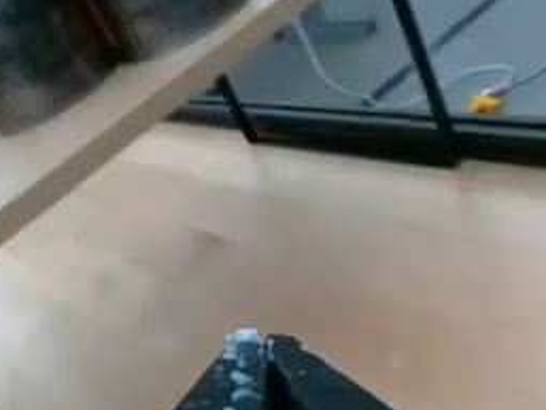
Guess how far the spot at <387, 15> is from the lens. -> 321.4 centimetres.
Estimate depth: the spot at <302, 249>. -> 41.6 centimetres.
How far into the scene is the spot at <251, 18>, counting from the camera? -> 31.6 centimetres.
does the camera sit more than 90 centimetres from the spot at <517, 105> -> Yes.
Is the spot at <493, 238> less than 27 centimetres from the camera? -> No.
